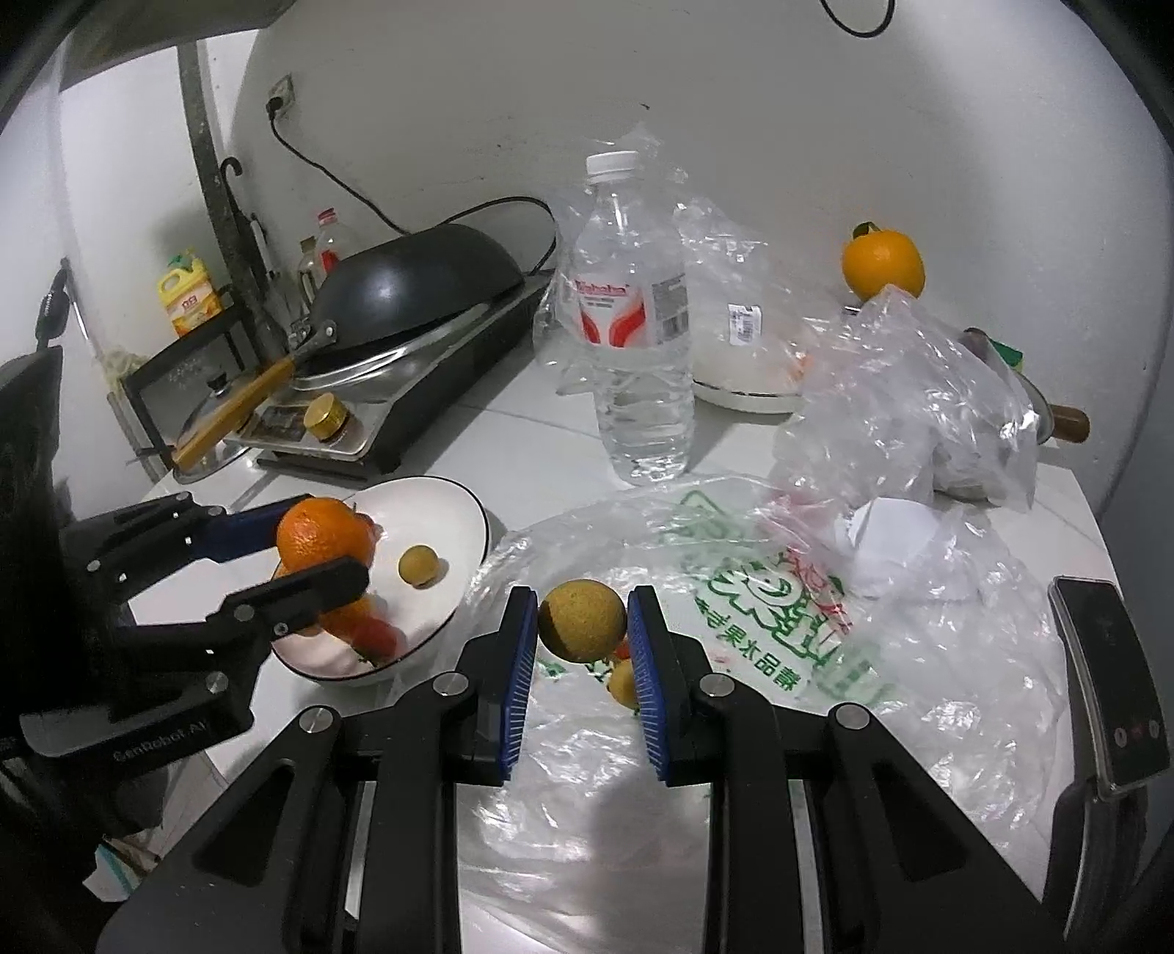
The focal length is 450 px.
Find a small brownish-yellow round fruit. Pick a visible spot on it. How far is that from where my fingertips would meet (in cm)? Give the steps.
Where the fingertips would meet: pixel (584, 604), depth: about 12.9 cm
Small brownish-yellow round fruit: pixel (580, 614), depth: about 11.5 cm
Ahead = object depth - fingertip depth = 11.5 - 12.9 = -1.4 cm
Right of the fingertips: about -0.1 cm
Down from the fingertips: about -0.1 cm
Total distance = sqrt(ahead^2 + right^2 + down^2) = sqrt((-1.4)^2 + (-0.1)^2 + (-0.1)^2) = 1.4 cm
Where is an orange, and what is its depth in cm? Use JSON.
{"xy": [878, 256], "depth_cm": 34.8}
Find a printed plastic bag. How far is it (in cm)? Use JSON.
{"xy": [585, 853], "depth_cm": 14.8}
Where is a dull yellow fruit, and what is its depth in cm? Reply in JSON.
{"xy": [621, 684], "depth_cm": 19.4}
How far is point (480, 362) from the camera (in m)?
0.509
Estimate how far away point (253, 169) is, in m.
0.676
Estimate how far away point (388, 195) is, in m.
0.643
